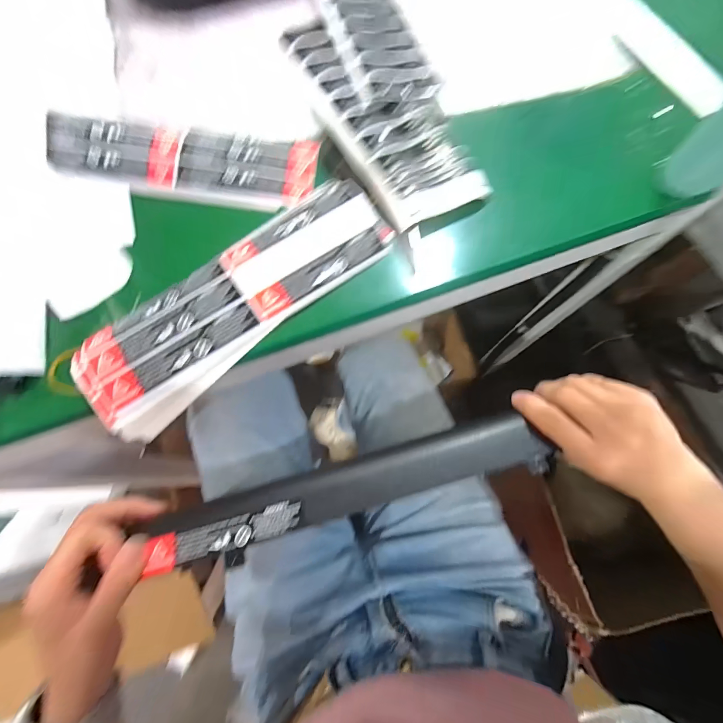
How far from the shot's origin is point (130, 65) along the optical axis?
1.078 ft

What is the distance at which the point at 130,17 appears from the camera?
35.8 centimetres

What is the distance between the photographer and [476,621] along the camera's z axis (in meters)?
0.318

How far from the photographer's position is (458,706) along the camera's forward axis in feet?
0.764

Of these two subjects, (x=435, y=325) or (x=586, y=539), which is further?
(x=435, y=325)

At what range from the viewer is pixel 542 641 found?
1.050 feet

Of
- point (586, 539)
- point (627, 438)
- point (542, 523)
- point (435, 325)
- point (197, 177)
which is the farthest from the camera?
point (435, 325)

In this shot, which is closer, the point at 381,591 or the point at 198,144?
the point at 198,144

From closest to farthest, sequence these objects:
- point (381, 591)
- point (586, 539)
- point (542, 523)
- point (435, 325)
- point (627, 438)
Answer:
point (627, 438) < point (381, 591) < point (542, 523) < point (586, 539) < point (435, 325)

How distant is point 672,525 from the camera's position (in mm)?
255

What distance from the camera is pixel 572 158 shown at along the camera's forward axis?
35.2cm

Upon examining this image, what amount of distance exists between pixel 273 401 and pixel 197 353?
0.205 m

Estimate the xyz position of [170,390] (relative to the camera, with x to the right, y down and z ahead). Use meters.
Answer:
(-0.139, 0.021, 0.244)

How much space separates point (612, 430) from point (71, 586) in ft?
1.277

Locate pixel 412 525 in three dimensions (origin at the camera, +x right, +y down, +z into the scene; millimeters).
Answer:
(61, 195, 398)

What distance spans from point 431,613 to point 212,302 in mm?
345

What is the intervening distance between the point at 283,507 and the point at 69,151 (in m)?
0.353

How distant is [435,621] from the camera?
317mm

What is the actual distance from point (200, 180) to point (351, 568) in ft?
1.379

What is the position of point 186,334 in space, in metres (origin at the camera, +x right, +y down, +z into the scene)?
(-0.128, -0.020, 0.245)

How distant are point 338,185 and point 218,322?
0.512 feet

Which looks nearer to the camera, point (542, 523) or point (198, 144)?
point (198, 144)

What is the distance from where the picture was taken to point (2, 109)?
0.404 m
